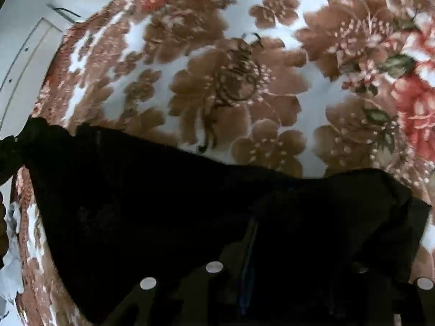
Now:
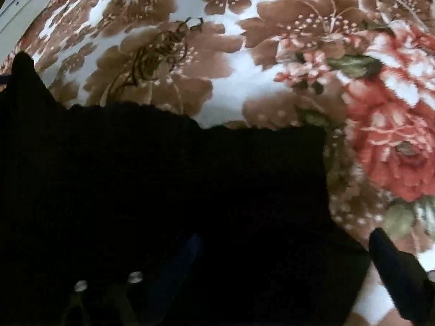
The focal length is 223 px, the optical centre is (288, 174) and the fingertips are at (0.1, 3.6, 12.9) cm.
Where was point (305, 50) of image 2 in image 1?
[359, 59]
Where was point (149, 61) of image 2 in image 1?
[229, 82]
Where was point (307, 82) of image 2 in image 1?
[365, 86]
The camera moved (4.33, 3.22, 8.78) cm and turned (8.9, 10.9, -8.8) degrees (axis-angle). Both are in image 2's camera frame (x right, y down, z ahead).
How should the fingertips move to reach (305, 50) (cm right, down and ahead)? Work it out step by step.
In image 1: (359, 59)
Lens distortion: significant, but it mostly cancels in the depth
Without the rotation = (359, 59) rotated by (-8.9, -10.9, 8.8) degrees = (324, 111)
Parallax in y = 111 − 50 = 61 px
Pixels from centre = 111 − 174 = -63 px
Depth = (focal length × move down − pixels from centre × move ahead) / parallax = (223 × 3.22 − (-63) × 8.78) / 61 = (718.06 − (-553.14)) / 61 = 1271.2 / 61 = 20.8 cm
Right of the camera ≈ 1.8 cm
Down from the camera ≈ -13.0 cm
Offset = (right, down, depth) − fingertips = (1.8, -13.0, 20.8) − (0.1, 3.6, 12.9) = (1.7, -16.6, 7.9) cm
Is that point where the fingertips would close? no
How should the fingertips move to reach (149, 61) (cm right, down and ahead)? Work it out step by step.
In image 1: (229, 82)
Lens distortion: too large to triangulate
Depth by eye ≈ 19.9 cm
Right of the camera ≈ -16.4 cm
Down from the camera ≈ -13.2 cm
Offset = (right, down, depth) − fingertips = (-16.4, -13.2, 19.9) − (0.1, 3.6, 12.9) = (-16.5, -16.8, 7.0) cm
Is that point where the fingertips would close? no
